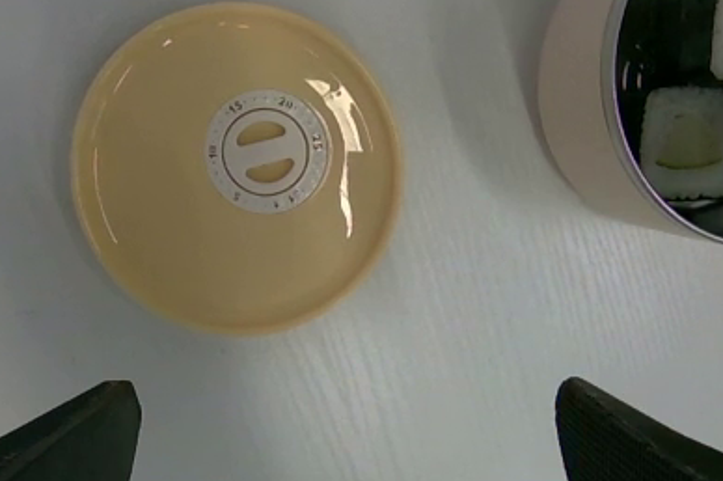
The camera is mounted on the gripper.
> Give the along-axis distance from the fingertip plane to the round tan dish @ (237,150).
12.5 centimetres
> Does the round tan dish @ (237,150) appear on the left or right relative to the tool tip?
left
